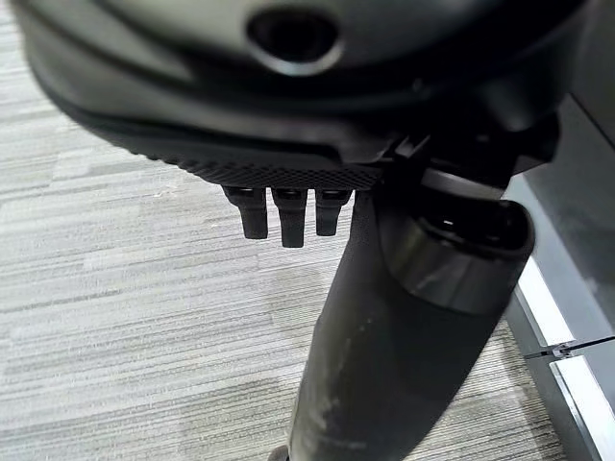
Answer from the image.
[request] Does the camera see the surface at column 435, row 444 from a shorter distance than the surface at column 172, row 242? Yes or no?
[reply] yes
[request] So which is further, the surface at column 568, row 350 or the surface at column 162, row 215?
[reply] the surface at column 162, row 215
[request] How much is the distance from the surface at column 243, row 243 to the surface at column 96, row 291?
[reply] 29.4 cm
[request] What is the distance between the camera and the surface at column 96, row 291?
[reply] 57.8 cm
[request] Estimate, in the real 3D scene, the distance from the surface at column 84, row 416 to the surface at column 435, row 444.
[reply] 59.5 cm
[request] Along the viewing direction, how far away is the surface at column 243, row 243?
[reply] 62.3 cm
[request] depth of the surface at column 84, row 416
[reply] 49.5 cm
